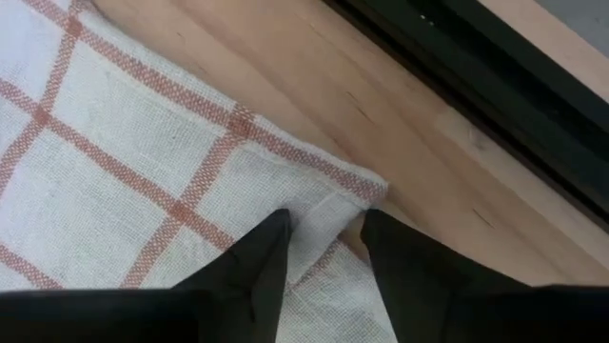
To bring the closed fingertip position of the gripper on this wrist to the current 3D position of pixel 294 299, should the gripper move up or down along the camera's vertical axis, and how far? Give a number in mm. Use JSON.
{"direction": "down", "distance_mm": 33}

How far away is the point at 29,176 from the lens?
134 millimetres

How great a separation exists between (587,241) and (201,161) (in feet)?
0.496

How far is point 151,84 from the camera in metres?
0.127

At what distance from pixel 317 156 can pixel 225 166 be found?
39mm

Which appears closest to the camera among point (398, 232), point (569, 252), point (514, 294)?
point (514, 294)

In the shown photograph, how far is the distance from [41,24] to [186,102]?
0.065 metres

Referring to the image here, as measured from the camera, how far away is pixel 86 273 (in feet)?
0.437

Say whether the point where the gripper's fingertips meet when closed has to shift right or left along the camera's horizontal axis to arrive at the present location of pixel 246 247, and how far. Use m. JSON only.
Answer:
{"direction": "left", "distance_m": 0.024}

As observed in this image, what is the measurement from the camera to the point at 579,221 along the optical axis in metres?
0.112

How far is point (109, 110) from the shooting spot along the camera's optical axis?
131 mm

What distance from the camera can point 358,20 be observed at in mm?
111

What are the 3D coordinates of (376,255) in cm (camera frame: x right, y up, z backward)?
(2.3, -2.5, -9.4)

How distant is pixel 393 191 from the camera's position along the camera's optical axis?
116 millimetres

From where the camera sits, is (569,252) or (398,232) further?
(569,252)

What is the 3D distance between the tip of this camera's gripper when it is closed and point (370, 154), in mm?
33

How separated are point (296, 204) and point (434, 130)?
5.8cm

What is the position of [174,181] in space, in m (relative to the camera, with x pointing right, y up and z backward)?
(-0.054, -0.004, -0.130)

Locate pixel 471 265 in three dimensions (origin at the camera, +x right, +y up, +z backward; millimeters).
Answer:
(36, -20, -66)

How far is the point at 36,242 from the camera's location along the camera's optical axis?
0.441 ft

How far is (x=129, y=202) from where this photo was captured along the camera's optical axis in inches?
5.18

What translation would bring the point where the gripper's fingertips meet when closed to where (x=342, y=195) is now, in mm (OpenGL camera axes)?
(3, 10, -1)

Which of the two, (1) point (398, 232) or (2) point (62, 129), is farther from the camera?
(2) point (62, 129)

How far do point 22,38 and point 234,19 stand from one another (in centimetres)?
8.8

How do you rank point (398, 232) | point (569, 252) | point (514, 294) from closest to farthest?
point (514, 294), point (398, 232), point (569, 252)

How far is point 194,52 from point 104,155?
0.060 meters

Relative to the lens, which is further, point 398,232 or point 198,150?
point 198,150
